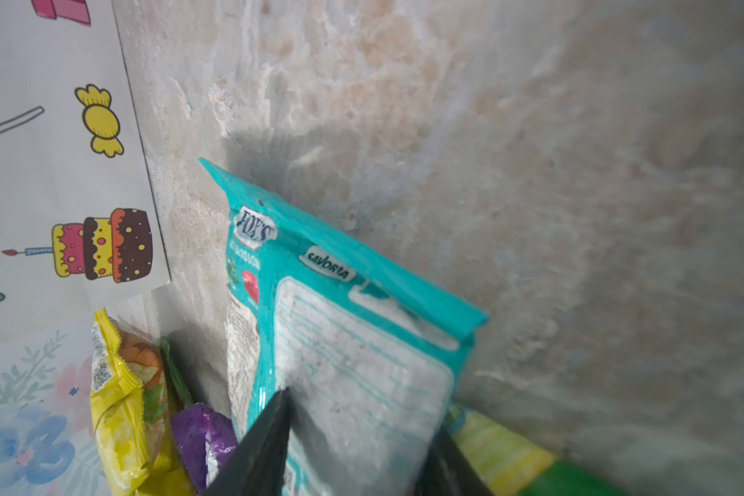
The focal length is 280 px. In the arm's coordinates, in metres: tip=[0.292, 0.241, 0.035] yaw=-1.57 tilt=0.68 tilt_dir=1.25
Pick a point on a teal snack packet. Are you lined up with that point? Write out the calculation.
Teal snack packet: at (356, 335)
Going straight down, the gripper lands at: (353, 407)
Gap right in the image ≈ 0.009 m
Gap up in the image ≈ 0.034 m
Image right, in the arm's axes = (cos(yaw), sin(yaw)) = (cos(-1.57), sin(-1.57)) = (0.001, -1.000)
Image up, in the arm's axes = (-sin(yaw), cos(yaw)) = (1.000, 0.001)
Move = gap right * image right + gap up * image up = 0.009 * (0.001, -1.000) + 0.034 * (1.000, 0.001) = (0.034, -0.009) m
Target = tip + move = (0.292, 0.241) + (0.034, -0.009) = (0.326, 0.232) m
Distance to move = sqrt(0.034^2 + (-0.009)^2) = 0.035 m
Lined up (within 0.02 m)? 0.035 >= 0.02, so no
